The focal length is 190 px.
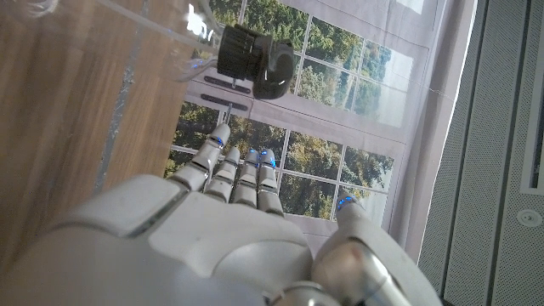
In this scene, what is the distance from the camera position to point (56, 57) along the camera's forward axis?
148mm

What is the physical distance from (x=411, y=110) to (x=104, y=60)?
805 mm

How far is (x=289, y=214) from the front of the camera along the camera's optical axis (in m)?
0.572

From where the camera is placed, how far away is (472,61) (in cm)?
120.3

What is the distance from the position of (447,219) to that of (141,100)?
1531 millimetres

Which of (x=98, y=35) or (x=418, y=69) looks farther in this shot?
(x=418, y=69)

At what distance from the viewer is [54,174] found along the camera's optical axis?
172 mm

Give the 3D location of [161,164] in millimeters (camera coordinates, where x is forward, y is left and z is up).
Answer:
(440, 265, -10)

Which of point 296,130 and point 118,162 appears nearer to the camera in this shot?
point 118,162

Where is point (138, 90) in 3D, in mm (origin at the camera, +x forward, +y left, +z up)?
(273, 196, 92)

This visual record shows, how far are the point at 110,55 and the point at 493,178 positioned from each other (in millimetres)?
1542

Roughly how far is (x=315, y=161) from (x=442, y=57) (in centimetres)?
58.5

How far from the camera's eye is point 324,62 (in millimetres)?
587

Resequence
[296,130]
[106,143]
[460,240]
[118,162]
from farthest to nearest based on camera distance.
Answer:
[460,240], [296,130], [118,162], [106,143]

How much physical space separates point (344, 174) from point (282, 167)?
0.691 ft

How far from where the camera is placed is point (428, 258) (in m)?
1.158

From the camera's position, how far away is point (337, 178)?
0.610 metres

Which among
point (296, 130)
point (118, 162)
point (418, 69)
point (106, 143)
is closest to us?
point (106, 143)

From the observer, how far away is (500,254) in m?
0.914

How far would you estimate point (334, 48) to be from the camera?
1.949 feet

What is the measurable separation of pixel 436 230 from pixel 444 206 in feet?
0.463

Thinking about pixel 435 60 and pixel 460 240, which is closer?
pixel 435 60

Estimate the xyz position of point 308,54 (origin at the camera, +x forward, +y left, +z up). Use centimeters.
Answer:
(57.6, -10.2, 29.4)
